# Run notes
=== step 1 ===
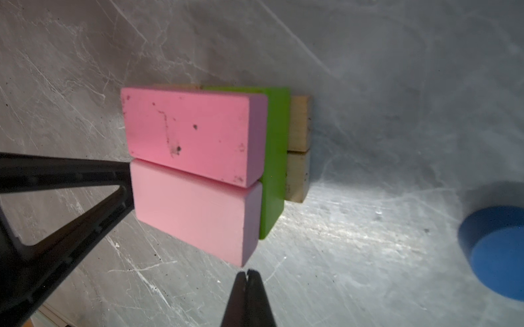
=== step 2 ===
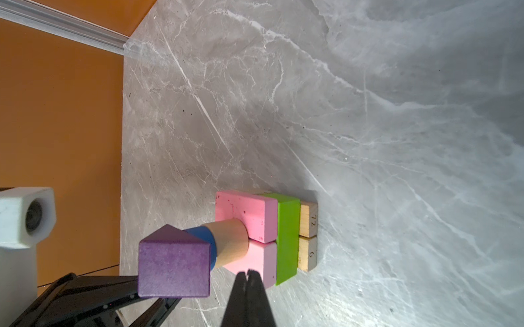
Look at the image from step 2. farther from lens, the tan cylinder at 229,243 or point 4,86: Point 4,86
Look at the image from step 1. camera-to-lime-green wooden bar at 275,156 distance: 9.7 centimetres
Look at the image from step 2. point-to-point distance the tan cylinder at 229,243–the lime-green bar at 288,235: 5.0 centimetres
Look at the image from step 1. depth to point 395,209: 11.5 centimetres
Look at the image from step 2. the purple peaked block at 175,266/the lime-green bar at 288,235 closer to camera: The purple peaked block
